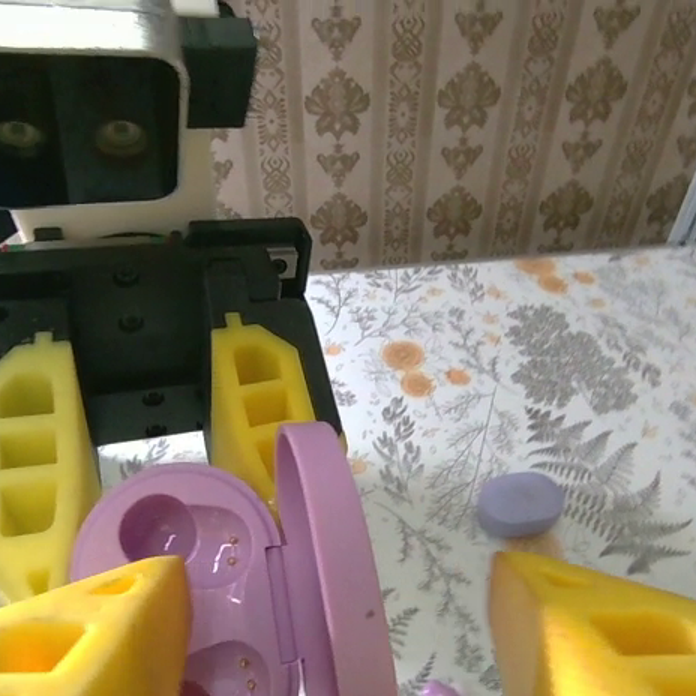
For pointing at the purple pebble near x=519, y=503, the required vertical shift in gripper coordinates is down.
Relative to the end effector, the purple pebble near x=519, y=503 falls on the right.
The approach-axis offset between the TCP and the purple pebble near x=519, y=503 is 10 inches.
